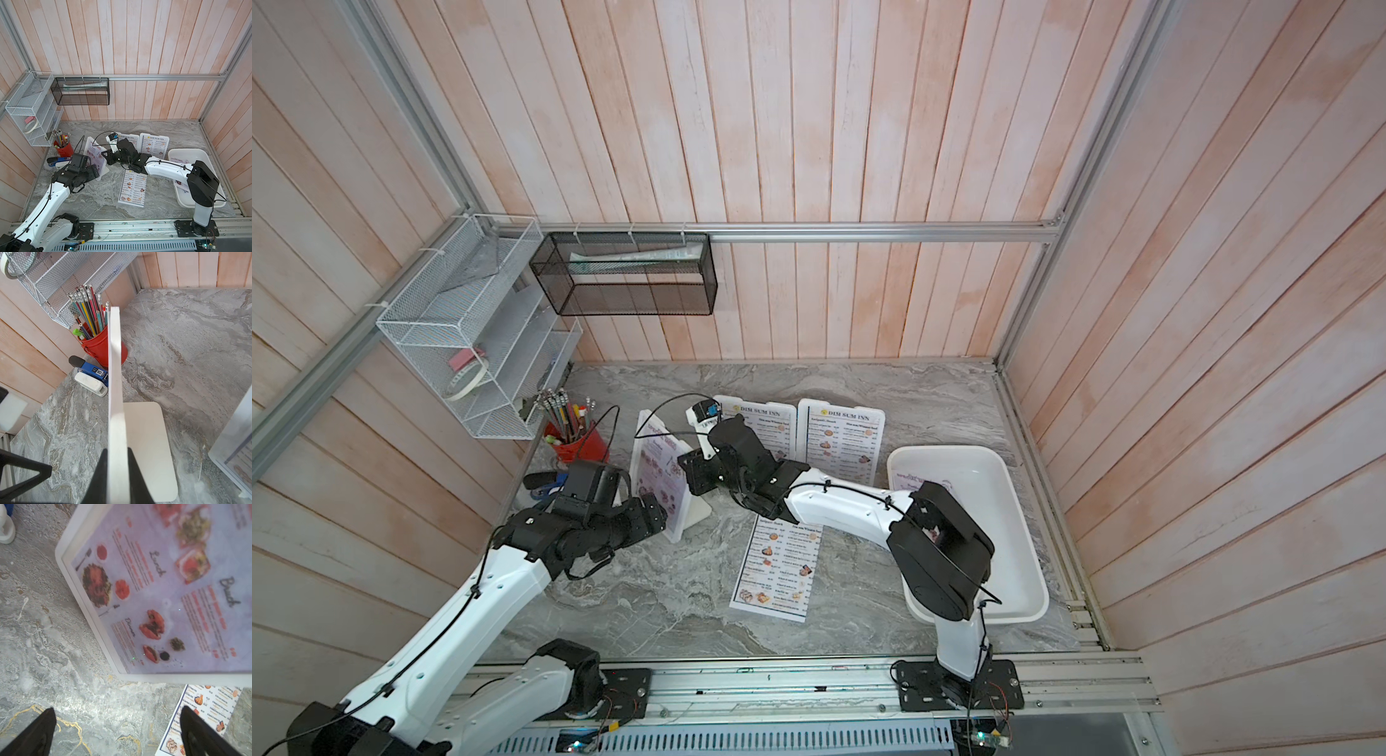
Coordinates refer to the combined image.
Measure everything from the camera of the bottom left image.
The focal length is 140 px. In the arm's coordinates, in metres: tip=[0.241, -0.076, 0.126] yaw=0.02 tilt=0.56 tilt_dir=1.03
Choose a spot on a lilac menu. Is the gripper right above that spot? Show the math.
Lilac menu: at (203, 602)
Spot straight below the gripper: (92, 669)
Offset right in the picture ~ 0.050 m
Offset up in the picture ~ 0.069 m
Picture right, in the arm's axes = (cos(yaw), sin(yaw)) = (cos(0.02), sin(0.02)) = (1.000, 0.020)
Picture up, in the arm's axes = (-sin(yaw), cos(yaw)) = (-0.020, 1.000)
Move = offset right * picture right + offset up * picture up = 0.050 * (1.000, 0.020) + 0.069 * (-0.020, 1.000) = (0.049, 0.070) m
Target = tip + move = (0.241, -0.076) + (0.049, 0.070) = (0.290, -0.006) m
Distance to move = sqrt(0.049**2 + 0.070**2) = 0.085 m
Lined up (within 0.02 m)? 0.085 >= 0.02, so no
